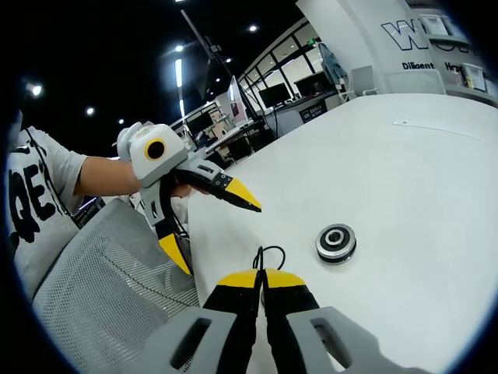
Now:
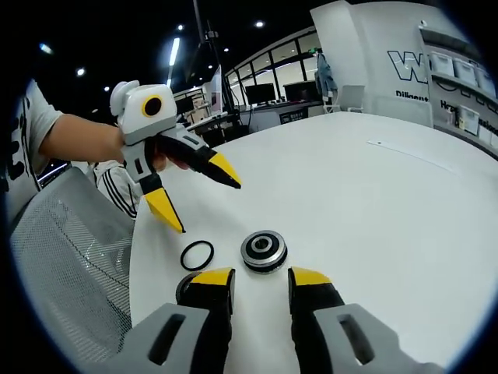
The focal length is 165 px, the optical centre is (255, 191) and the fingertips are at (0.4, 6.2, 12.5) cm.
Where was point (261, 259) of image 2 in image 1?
[334, 250]
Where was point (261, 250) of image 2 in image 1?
[334, 242]
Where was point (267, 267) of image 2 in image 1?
[340, 258]
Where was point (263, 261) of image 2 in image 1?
[336, 252]
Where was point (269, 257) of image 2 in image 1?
[342, 249]
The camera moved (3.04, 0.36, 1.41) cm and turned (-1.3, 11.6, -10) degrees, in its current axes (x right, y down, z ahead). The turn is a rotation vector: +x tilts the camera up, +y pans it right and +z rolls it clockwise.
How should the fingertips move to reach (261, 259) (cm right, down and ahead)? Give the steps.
In image 1: (334, 250)
Lens distortion: too large to triangulate
Depth ≈ 13.4 cm
Right of the camera ≈ 0.4 cm
Down from the camera ≈ 5.9 cm
Offset = (right, down, depth) - fingertips = (0.4, 5.9, 13.4) - (0.4, 6.2, 12.5) = (0.0, -0.3, 0.9) cm
Would closing now pinch that exact spot? maybe
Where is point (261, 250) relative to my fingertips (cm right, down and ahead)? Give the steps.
In image 1: (334, 242)
Lens distortion: too large to triangulate
Depth ≈ 13.8 cm
Right of the camera ≈ 0.5 cm
Down from the camera ≈ 5.2 cm
Offset = (right, down, depth) - fingertips = (0.5, 5.2, 13.8) - (0.4, 6.2, 12.5) = (0.1, -1.0, 1.3) cm
Would closing now pinch that exact spot? maybe
